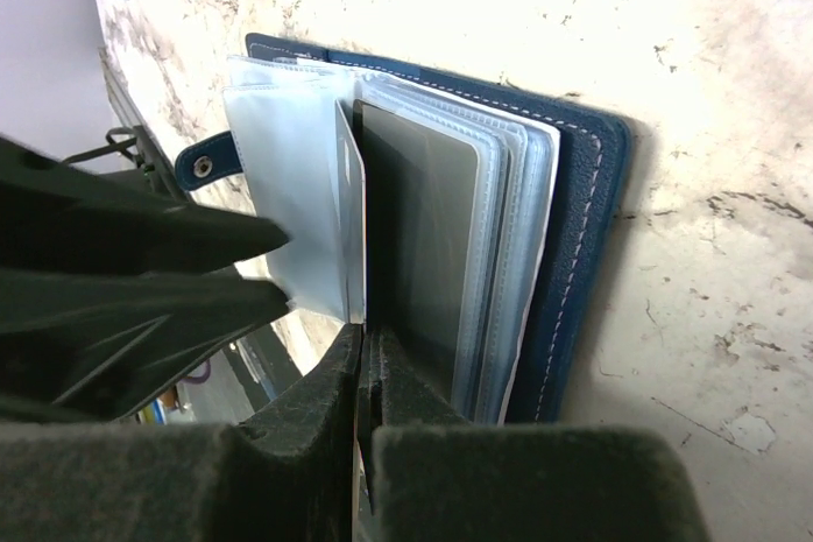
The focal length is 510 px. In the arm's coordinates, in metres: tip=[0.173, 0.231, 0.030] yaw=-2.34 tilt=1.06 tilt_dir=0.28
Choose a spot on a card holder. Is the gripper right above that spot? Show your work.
Card holder: pixel (592, 129)
Where the gripper would land: (424, 313)
Error right in the image ≈ 0.055 m
Error up in the image ≈ 0.064 m
Image right, in the arm's axes = (cos(yaw), sin(yaw)) = (cos(-2.34), sin(-2.34)) = (-0.696, -0.718)
Image up, in the arm's axes = (-sin(yaw), cos(yaw)) = (0.718, -0.696)
Move = error right × image right + error up × image up = 0.055 × (-0.696, -0.718) + 0.064 × (0.718, -0.696) = (0.008, -0.084) m
New position = tip + move = (0.173, 0.231) + (0.008, -0.084) = (0.181, 0.147) m
Distance to move = √(0.008² + (-0.084)²) = 0.084 m
Lined up (within 0.02 m)? 0.084 ≥ 0.02, so no
